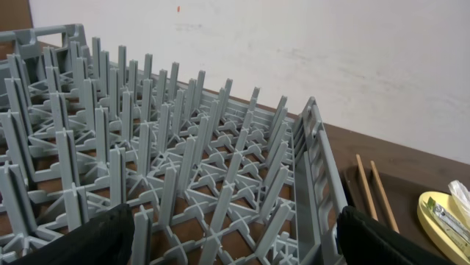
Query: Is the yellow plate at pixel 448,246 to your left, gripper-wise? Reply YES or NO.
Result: NO
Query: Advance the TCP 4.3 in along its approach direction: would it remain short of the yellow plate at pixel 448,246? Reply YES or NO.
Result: YES
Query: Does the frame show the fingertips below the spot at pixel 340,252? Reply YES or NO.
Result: NO
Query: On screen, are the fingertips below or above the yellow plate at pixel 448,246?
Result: above
